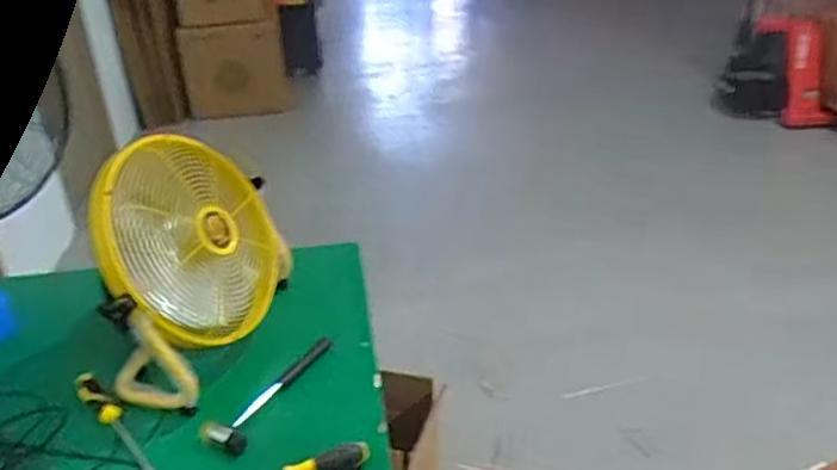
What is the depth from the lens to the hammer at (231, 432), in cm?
107.2
